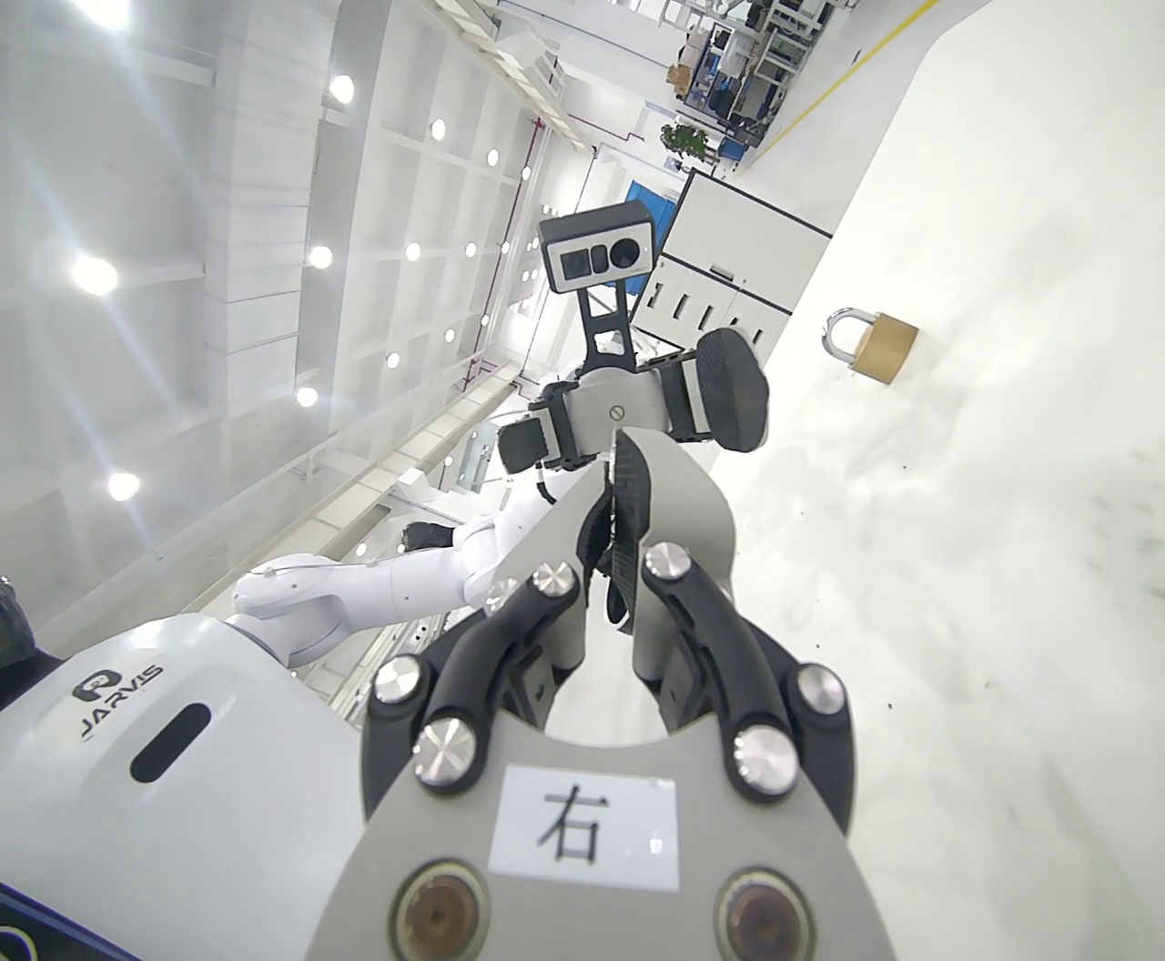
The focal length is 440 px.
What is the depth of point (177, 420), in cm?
297.6
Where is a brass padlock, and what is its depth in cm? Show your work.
Pixel: (884, 348)
Opposite edges: (853, 370), (877, 314)
Apparent size = sqrt((877 - 853)^2 + (370 - 314)^2) = 61 px
Actual size ≈ 4.2 cm
Distance = focal length * actual size / apparent size = 440 * 4.2 / 61 = 30.3 cm
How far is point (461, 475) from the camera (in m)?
6.04
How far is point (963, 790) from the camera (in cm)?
15.6
